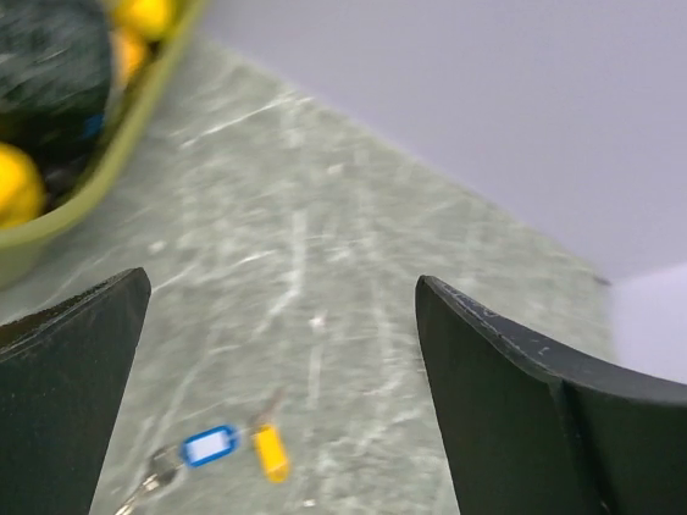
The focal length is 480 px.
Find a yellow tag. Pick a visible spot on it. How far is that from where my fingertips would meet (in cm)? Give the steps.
Where the fingertips would meet: at (279, 282), depth ~ 14.9 cm
Yellow tag: at (271, 453), depth ~ 40.2 cm
Forward = object depth - fingertip depth = 40.2 - 14.9 = 25.3 cm
Right of the fingertips ~ -1.7 cm
Down from the fingertips ~ 17.5 cm
Total distance = sqrt(forward**2 + right**2 + down**2) = sqrt(25.3**2 + (-1.7)**2 + 17.5**2) = 30.8 cm
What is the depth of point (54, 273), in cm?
36.7
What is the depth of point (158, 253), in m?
0.421
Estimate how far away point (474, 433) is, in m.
0.099
